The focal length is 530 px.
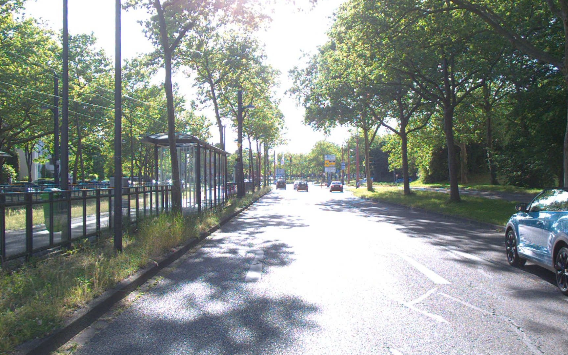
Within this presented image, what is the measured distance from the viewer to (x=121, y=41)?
928 cm

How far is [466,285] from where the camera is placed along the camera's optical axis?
7.84 metres

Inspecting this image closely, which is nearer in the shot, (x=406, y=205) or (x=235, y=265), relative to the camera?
(x=235, y=265)

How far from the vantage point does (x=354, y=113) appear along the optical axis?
5317cm

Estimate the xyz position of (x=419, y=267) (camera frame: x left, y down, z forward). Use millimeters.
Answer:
(-2391, 1509, 9335)

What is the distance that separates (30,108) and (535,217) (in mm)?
42933

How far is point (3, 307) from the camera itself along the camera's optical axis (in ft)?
16.4

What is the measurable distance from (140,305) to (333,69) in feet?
85.9

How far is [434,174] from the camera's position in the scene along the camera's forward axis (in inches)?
2678

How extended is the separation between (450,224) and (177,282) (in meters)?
13.3

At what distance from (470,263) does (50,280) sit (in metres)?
7.30

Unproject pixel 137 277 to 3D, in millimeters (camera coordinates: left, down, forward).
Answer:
(2037, 1318, 7365)

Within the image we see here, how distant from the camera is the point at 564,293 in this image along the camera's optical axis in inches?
289

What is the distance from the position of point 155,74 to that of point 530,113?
25.2 meters

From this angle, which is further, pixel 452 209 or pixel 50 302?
pixel 452 209

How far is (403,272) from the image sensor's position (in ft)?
28.9

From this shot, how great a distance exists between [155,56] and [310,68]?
1315 inches

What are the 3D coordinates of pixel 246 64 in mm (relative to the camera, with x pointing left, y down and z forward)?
(1811, -5144, 25329)

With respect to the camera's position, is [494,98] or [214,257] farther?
[494,98]

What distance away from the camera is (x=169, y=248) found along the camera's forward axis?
33.5 ft

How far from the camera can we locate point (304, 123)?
5717 centimetres

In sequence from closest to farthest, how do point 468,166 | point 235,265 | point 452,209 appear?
point 235,265, point 452,209, point 468,166

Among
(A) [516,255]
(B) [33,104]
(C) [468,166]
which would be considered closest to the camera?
(A) [516,255]
